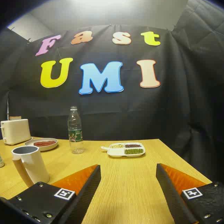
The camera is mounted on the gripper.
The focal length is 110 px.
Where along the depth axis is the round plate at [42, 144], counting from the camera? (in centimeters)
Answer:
49.4 cm.
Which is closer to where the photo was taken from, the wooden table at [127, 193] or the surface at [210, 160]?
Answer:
The wooden table at [127, 193].
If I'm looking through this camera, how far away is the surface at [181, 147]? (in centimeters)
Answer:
74.1 cm.
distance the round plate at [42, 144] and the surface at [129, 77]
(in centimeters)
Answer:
80.7 cm.
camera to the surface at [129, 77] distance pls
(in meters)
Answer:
0.883 m.
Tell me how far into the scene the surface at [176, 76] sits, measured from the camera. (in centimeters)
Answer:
80.6 cm.
